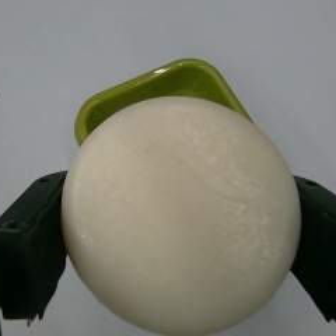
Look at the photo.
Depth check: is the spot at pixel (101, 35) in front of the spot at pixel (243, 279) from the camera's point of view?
no
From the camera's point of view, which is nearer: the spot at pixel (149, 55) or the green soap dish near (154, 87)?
green soap dish near (154, 87)
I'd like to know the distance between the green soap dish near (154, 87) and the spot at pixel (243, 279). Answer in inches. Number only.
5.5
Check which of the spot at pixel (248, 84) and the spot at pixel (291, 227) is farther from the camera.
spot at pixel (248, 84)
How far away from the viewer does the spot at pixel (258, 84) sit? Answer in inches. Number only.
9.0
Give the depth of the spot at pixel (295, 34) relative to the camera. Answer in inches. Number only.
9.6
